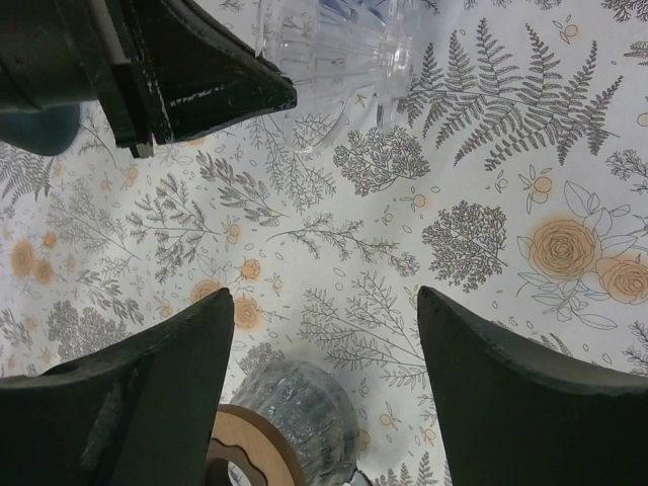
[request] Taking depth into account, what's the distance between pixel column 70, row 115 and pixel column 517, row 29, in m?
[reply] Roughly 0.436 meters in a straight line.
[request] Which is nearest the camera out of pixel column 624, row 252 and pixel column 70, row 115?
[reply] Pixel column 624, row 252 is nearer.
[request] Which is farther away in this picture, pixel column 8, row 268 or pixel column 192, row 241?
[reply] Farther: pixel column 8, row 268
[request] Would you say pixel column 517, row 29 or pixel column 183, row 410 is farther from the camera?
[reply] pixel column 517, row 29
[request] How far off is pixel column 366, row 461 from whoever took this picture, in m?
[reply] That's 0.309 meters.
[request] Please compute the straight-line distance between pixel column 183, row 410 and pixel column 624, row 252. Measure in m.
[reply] Best guess: 0.267 meters.
